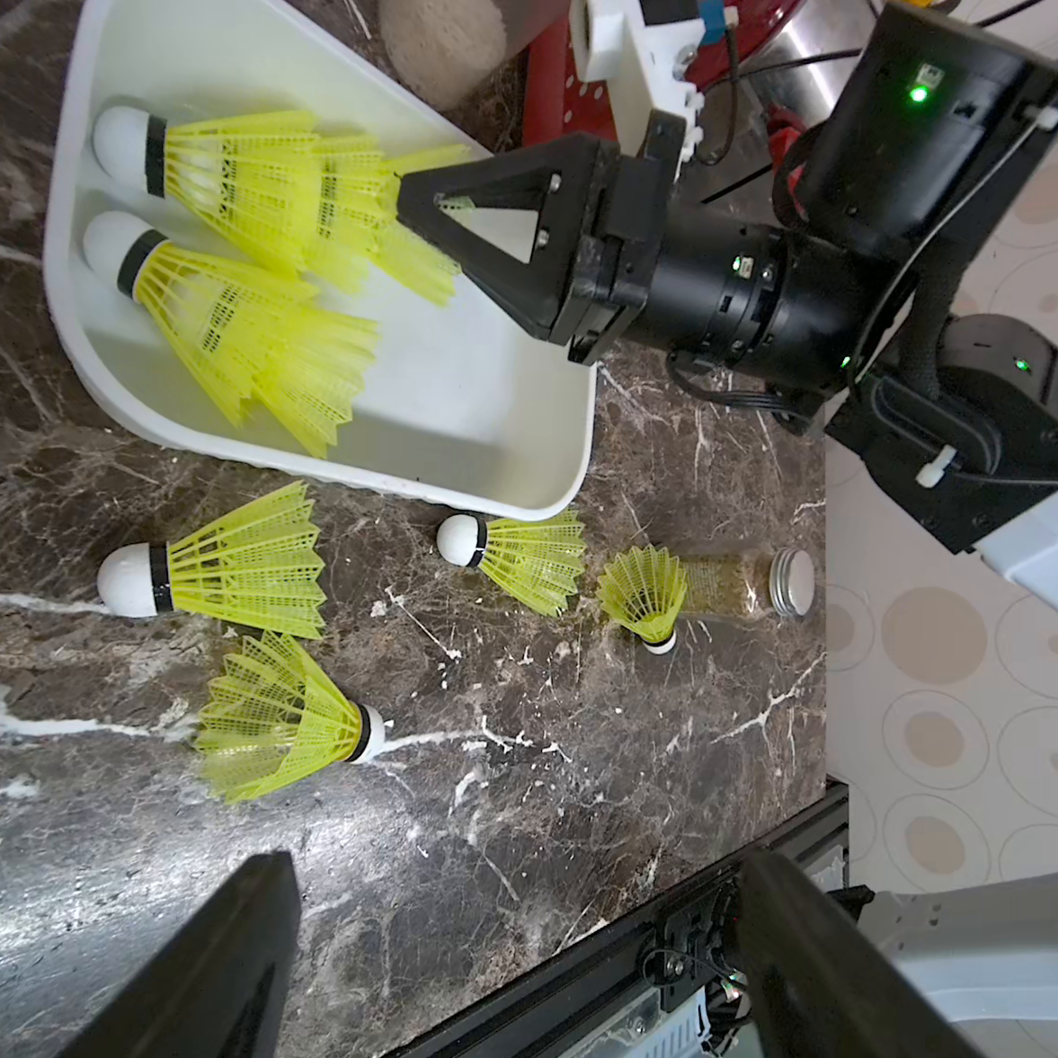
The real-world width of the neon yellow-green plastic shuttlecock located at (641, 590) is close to 59 mm.
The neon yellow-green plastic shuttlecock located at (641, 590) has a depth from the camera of 434 mm.
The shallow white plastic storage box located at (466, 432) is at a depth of 359 mm.
